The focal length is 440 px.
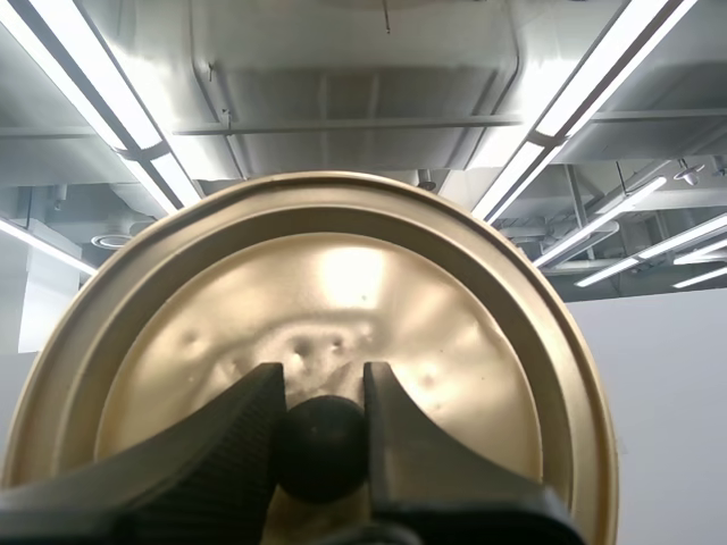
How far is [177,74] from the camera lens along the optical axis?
4.757 ft

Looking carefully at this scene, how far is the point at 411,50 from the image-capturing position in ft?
4.694

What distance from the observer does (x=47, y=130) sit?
1.783m

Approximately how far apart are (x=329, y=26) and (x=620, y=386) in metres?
1.280

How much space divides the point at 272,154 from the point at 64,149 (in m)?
0.918

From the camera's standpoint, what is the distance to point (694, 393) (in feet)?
1.597

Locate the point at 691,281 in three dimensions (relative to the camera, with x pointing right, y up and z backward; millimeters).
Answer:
(2607, -79, -3566)

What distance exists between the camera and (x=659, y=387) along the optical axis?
492mm

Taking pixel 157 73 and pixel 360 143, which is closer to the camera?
pixel 157 73

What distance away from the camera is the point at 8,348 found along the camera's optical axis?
2.287 meters

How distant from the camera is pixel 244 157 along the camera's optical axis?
182.7cm

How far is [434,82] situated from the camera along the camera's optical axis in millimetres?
1558

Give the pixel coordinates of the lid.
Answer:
(341, 285)

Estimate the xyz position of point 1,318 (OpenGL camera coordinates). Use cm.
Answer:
(-196.9, -25.1, -232.6)

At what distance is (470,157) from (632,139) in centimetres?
84.2

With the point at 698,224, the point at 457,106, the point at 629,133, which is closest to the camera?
the point at 457,106

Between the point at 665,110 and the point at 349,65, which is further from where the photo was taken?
the point at 665,110

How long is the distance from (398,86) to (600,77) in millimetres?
926
